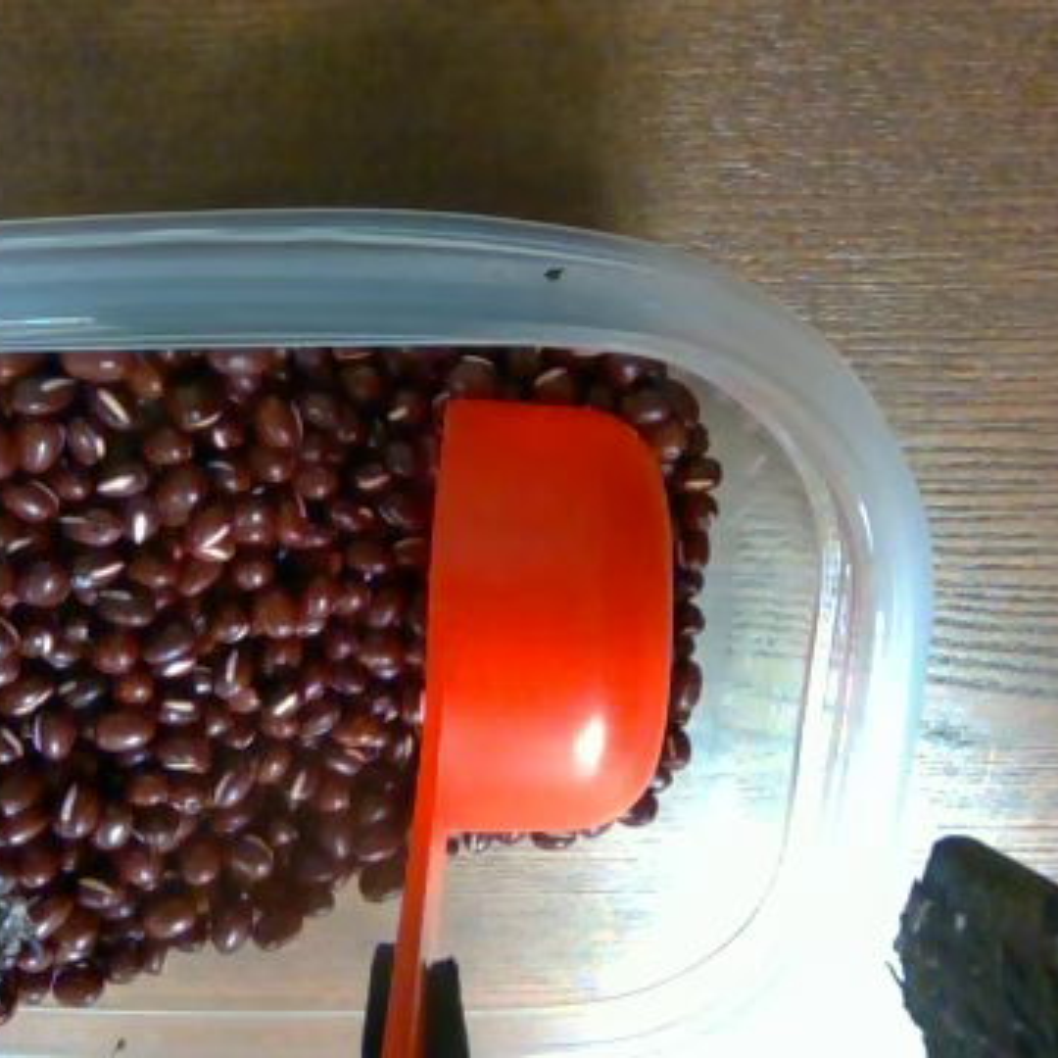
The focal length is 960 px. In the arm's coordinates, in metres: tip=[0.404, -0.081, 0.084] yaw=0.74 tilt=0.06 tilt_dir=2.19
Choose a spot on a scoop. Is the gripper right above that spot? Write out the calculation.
Scoop: at (548, 568)
Spot straight below the gripper: (463, 771)
Error right in the image ≈ 0.010 m
Error up in the image ≈ 0.023 m
Image right, in the arm's axes = (cos(yaw), sin(yaw)) = (cos(0.74), sin(0.74)) = (0.738, 0.674)
Image up, in the arm's axes = (-sin(yaw), cos(yaw)) = (-0.674, 0.738)
Move = error right × image right + error up × image up = 0.010 × (0.738, 0.674) + 0.023 × (-0.674, 0.738) = (-0.008, 0.024) m
Target = tip + move = (0.404, -0.081) + (-0.008, 0.024) = (0.396, -0.057) m
Length of the move = √((-0.008)² + 0.024²) = 0.025 m
Lined up (within 0.02 m)? 0.025 ≥ 0.02, so no
